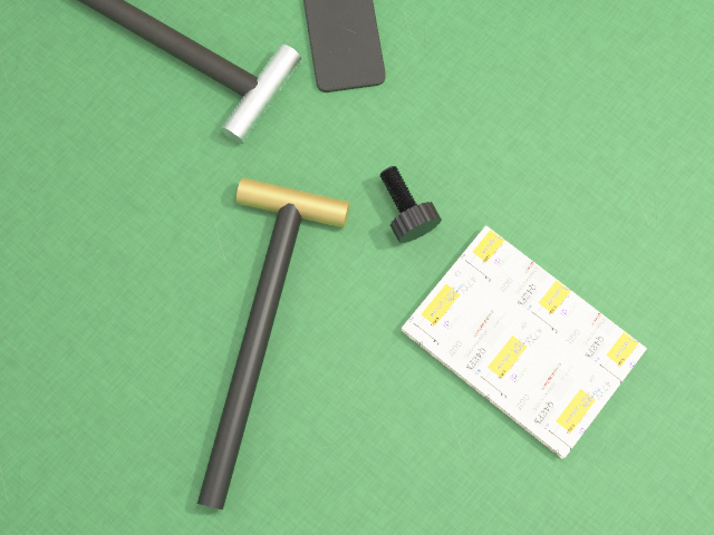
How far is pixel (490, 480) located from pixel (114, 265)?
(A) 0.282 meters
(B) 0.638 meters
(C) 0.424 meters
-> (C)
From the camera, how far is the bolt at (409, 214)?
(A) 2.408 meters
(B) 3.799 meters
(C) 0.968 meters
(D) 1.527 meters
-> (C)
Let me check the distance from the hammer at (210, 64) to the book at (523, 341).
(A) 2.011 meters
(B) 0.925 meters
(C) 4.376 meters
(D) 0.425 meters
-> (D)
